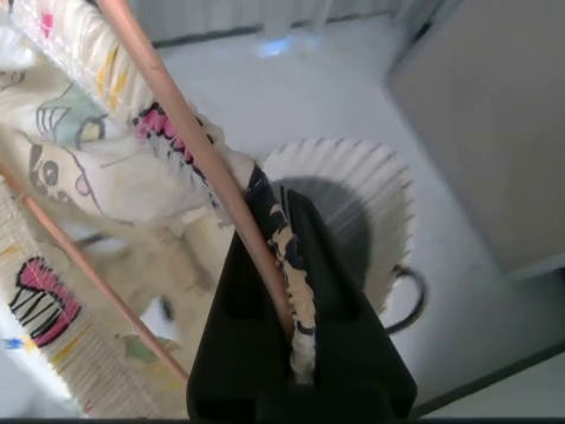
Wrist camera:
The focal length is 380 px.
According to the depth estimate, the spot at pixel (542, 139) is 3.6 ft from the camera.
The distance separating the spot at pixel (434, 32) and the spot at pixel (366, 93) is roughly 1.0 ft.
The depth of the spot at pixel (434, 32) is 4.1 ft.
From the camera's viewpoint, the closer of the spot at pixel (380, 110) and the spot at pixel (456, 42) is the spot at pixel (456, 42).
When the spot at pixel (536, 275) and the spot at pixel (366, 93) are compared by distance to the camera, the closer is the spot at pixel (536, 275).
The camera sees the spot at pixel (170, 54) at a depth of 4.2 ft.
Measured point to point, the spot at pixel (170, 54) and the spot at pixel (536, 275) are 4.5 ft apart.
